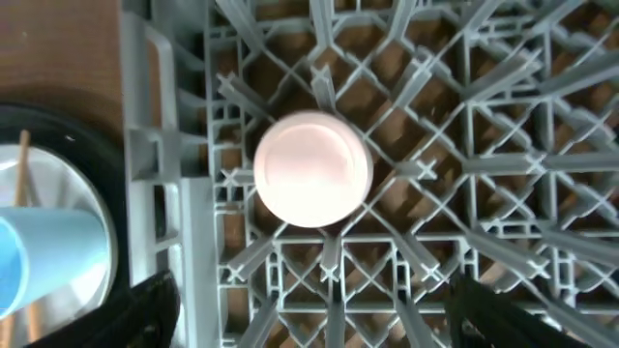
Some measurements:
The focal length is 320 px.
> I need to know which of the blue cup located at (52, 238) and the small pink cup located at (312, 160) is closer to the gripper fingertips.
The small pink cup
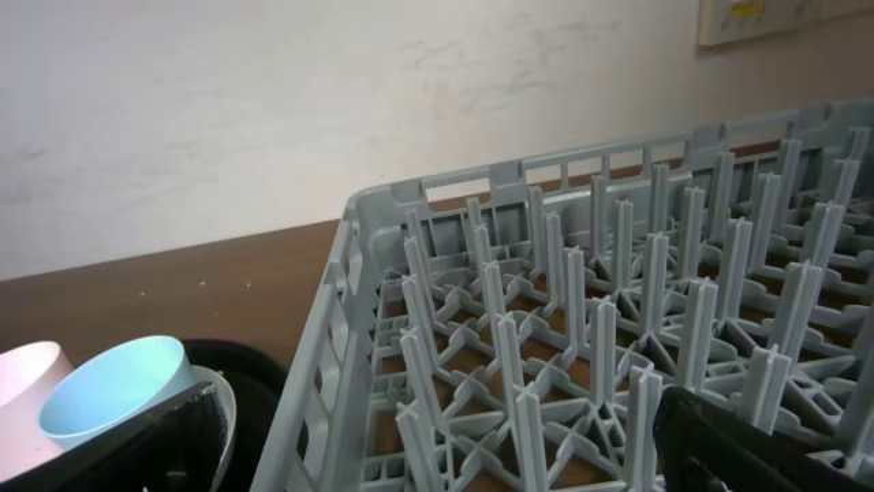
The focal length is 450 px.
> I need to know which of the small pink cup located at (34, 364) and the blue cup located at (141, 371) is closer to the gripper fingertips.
The blue cup
